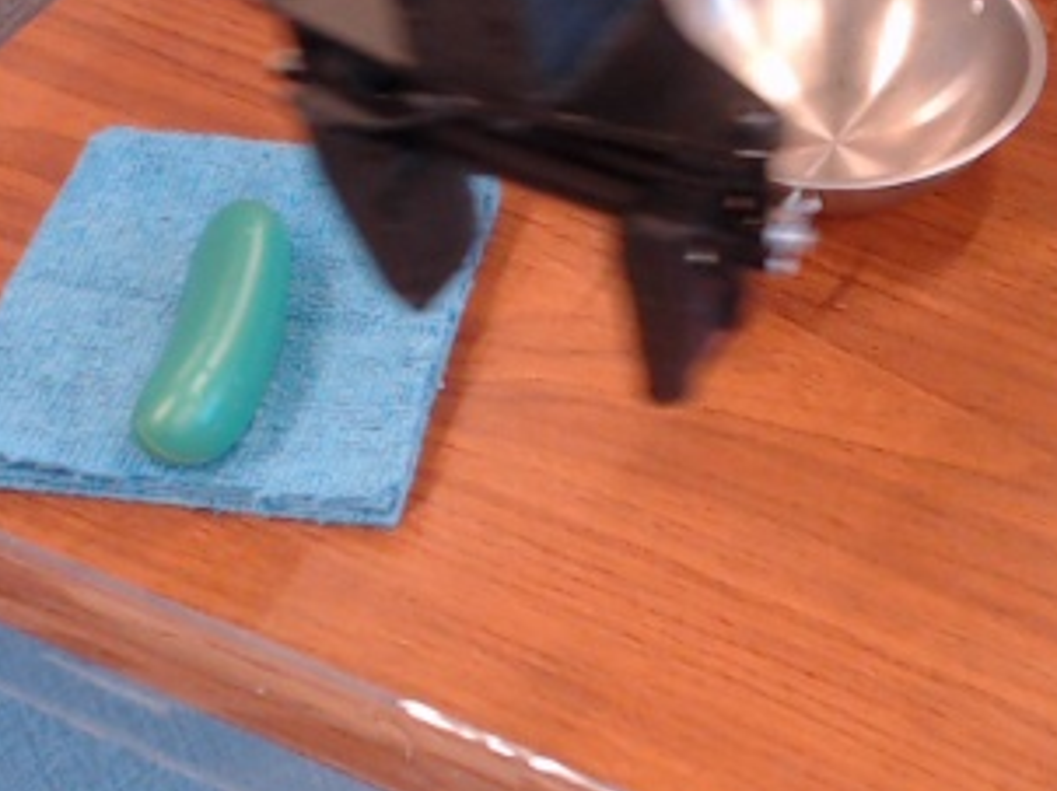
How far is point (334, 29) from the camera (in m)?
0.356
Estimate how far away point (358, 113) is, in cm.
36.7
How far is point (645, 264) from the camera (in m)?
0.346
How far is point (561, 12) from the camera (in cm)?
33.0
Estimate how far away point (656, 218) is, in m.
0.340
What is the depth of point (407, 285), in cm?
39.3
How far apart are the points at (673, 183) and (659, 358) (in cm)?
3.7
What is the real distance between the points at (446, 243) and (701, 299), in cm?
7.3
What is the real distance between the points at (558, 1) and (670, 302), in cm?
5.4
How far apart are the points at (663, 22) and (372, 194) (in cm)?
6.4
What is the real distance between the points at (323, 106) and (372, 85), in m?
0.010
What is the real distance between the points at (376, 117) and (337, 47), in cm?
1.4
